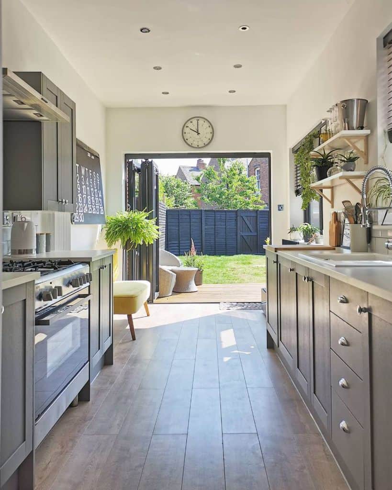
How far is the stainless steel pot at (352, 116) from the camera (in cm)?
276.4
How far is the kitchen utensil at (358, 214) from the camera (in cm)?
296.3
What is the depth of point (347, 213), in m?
3.010
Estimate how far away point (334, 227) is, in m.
3.326
